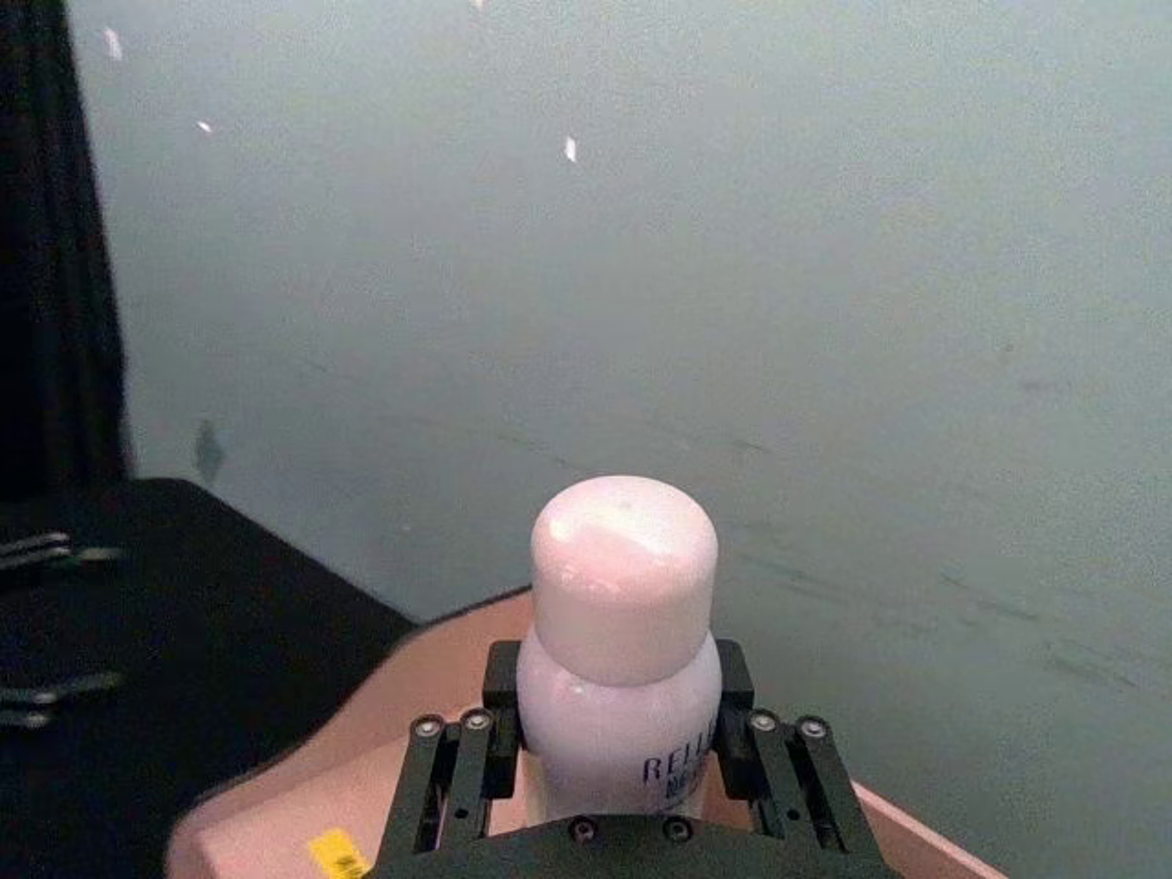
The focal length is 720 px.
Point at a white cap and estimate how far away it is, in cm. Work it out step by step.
Location: (625, 548)
Edges: (624, 477), (624, 683)
Apparent span = 683 - 477 = 206 px
Real span ~ 3.7 cm
Depth = focal length * real span / apparent span = 720 * 3.7 / 206 = 12.9 cm
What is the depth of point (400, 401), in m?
0.548
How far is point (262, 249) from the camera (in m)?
0.631
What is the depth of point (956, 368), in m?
0.301
